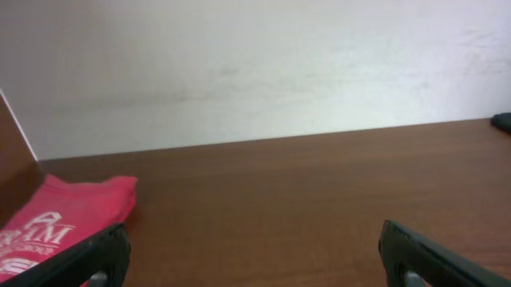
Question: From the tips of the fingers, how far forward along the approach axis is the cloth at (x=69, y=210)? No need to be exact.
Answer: Still 21 cm.

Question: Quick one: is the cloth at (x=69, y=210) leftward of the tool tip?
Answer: Yes.

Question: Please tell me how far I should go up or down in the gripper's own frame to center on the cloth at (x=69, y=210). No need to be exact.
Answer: It's 17 cm down in the gripper's frame.

